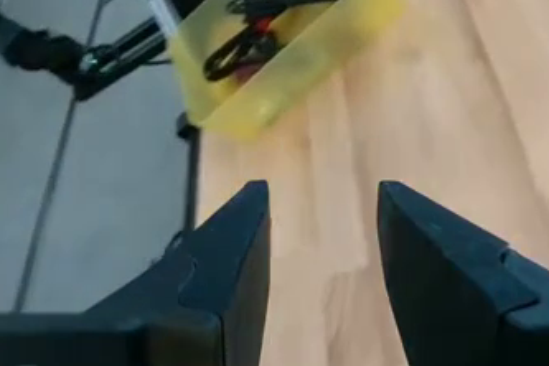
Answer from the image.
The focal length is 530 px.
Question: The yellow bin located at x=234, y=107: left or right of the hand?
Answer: left

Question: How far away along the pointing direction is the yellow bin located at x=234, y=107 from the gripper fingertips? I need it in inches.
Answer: 16.6

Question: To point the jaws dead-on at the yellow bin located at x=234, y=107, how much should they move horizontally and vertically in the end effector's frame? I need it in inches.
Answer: left 2.2 and down 5.4

